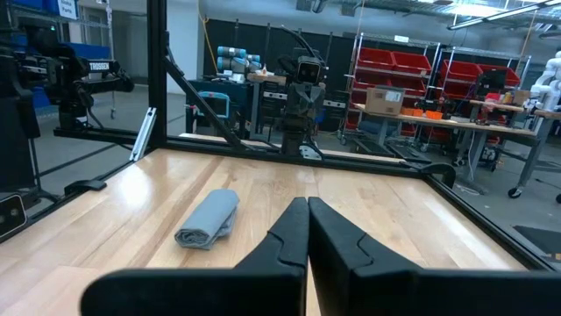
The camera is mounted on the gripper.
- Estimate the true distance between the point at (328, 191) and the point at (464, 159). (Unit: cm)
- roughly 373.2 cm
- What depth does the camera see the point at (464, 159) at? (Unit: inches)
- About 141.8 in from the camera.
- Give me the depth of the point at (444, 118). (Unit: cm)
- Roughly 305.1 cm.
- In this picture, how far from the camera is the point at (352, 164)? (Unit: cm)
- The point at (352, 164) sits about 75.2 cm away.
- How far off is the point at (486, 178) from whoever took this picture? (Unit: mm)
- That's 3269 mm.
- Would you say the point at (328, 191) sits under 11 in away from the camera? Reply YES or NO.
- NO
